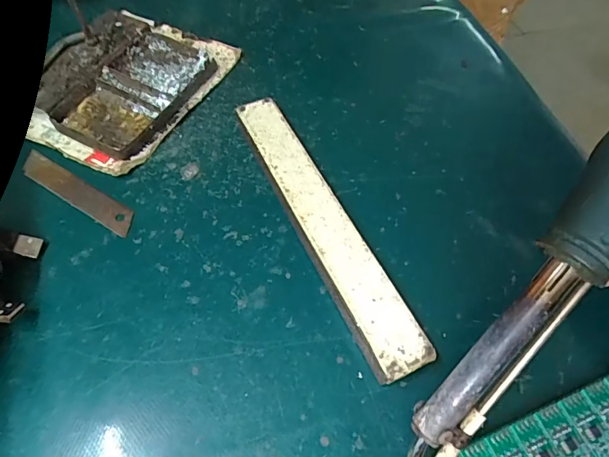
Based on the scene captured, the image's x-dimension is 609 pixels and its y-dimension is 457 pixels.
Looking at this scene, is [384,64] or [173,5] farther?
[173,5]

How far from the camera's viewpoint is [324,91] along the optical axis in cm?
33.0

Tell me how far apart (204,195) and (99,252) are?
7.0 centimetres

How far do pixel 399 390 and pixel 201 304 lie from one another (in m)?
0.11

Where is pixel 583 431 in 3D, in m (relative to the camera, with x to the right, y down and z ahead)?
(0.126, 0.091, 0.196)

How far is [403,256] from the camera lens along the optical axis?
0.835ft

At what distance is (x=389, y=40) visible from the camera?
1.213 ft

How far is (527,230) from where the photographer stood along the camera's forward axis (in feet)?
0.86

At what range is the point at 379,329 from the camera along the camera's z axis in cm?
21.2

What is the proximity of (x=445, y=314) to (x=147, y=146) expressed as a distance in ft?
0.72

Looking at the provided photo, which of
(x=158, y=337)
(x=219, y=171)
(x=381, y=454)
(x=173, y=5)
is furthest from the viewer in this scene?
(x=173, y=5)

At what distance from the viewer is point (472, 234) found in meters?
0.26

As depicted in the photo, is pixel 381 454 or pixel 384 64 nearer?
pixel 381 454

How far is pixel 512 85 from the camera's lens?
1.120 feet

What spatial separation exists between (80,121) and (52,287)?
12.1 centimetres

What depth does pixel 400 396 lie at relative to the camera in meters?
0.21

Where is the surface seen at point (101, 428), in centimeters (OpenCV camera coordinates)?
(-9.5, 9.4, 20.5)

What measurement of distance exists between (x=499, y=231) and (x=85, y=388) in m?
0.24

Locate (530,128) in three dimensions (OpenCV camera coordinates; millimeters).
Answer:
(160, -71, 309)

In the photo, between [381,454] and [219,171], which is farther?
[219,171]

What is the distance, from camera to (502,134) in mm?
307

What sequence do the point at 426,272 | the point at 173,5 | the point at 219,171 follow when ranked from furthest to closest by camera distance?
1. the point at 173,5
2. the point at 219,171
3. the point at 426,272

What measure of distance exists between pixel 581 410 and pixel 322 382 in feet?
0.39
